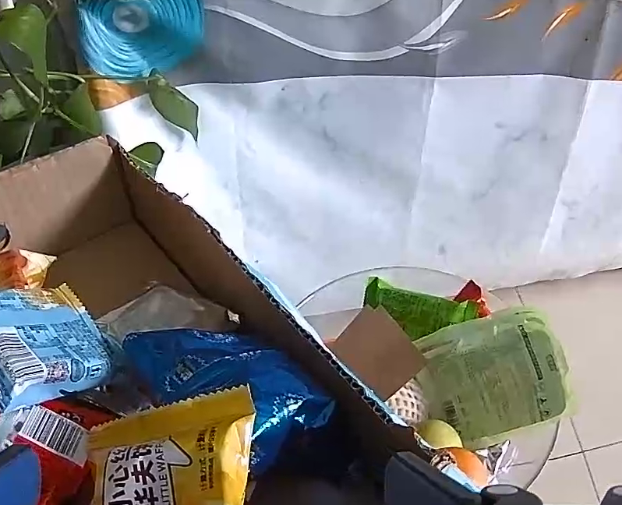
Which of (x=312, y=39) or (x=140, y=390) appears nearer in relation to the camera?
(x=140, y=390)

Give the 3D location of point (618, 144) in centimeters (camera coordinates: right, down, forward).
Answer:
(35.7, -12.8, 59.4)

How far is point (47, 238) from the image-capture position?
350 mm

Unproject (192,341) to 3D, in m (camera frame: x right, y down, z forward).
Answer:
(-0.050, 0.038, 0.242)

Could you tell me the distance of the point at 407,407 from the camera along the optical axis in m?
0.51

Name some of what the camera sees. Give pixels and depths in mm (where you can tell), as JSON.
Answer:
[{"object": "yellow waffle packet", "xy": [170, 492], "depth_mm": 172}, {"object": "glass dish", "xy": [543, 446]}, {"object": "draped table", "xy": [465, 118], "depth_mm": 546}, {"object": "open cardboard box", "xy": [45, 203], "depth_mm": 339}, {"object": "light blue packet", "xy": [20, 336], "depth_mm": 217}, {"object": "dark blue packet", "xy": [231, 383]}]

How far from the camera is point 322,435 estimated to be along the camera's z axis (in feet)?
0.76

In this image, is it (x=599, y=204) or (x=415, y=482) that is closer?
(x=415, y=482)

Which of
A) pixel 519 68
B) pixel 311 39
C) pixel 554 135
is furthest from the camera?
pixel 554 135

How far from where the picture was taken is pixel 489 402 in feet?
1.62

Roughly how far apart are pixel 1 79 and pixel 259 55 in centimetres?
20.9

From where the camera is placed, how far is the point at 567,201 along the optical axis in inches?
25.34

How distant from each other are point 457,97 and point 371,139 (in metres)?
0.09

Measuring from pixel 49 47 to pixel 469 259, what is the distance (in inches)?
20.13

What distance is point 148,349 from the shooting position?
240 mm

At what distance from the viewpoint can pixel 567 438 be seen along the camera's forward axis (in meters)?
0.60

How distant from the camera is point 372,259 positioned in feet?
2.15

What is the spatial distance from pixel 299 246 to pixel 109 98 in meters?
0.26
